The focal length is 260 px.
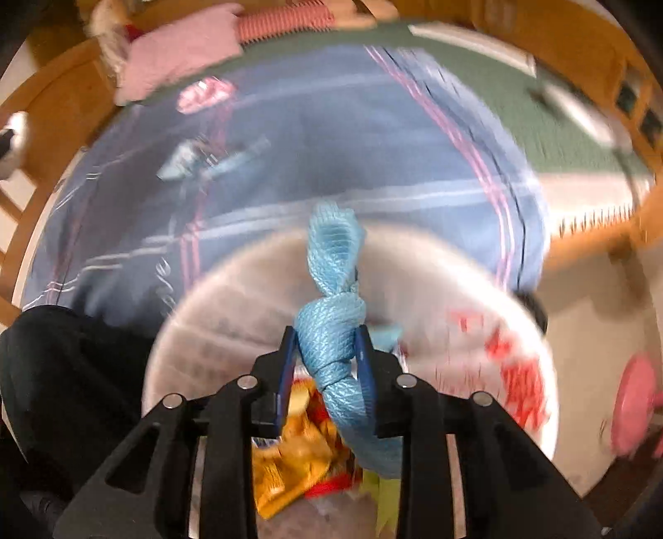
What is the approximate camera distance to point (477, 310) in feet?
0.461

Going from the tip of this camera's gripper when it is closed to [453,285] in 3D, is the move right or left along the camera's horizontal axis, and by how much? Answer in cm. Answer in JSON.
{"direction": "right", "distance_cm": 7.7}

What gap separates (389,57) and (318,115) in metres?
0.327

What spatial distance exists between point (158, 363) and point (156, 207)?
22.4cm

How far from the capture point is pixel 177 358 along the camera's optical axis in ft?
0.567

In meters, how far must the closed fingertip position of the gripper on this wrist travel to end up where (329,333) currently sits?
0.020

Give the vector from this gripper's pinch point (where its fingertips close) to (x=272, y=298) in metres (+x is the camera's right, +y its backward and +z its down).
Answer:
(-0.048, -0.084, -0.012)

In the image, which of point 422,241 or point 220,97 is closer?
point 422,241

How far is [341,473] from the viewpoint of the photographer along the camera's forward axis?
0.183 metres

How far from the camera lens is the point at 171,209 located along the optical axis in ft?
0.904

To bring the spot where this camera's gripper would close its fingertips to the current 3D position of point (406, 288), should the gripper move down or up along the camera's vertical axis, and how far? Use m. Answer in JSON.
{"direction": "up", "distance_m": 0.022}

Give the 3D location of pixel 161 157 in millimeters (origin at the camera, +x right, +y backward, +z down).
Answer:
(-296, -350, -199)

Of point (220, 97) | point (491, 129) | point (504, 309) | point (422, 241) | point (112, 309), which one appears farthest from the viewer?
point (220, 97)

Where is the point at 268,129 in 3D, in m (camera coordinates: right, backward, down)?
(-0.087, -0.326, -0.203)

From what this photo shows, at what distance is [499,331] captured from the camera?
13.0cm

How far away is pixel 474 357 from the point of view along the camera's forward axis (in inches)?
6.21

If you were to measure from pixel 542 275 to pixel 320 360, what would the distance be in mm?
323

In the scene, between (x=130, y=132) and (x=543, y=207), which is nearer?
(x=543, y=207)

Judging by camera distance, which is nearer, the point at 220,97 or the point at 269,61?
the point at 220,97

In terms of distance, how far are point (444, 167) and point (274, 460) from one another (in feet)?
1.121

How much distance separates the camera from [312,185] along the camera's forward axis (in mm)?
260

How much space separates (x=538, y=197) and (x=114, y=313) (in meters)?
0.565

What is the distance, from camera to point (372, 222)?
23.3 centimetres

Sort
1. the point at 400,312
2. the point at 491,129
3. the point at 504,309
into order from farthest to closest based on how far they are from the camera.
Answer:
the point at 491,129 > the point at 400,312 > the point at 504,309

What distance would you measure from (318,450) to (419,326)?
0.141 m

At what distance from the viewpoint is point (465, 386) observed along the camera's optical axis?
0.168 m

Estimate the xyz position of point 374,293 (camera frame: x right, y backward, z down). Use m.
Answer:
(0.039, -0.215, 0.021)
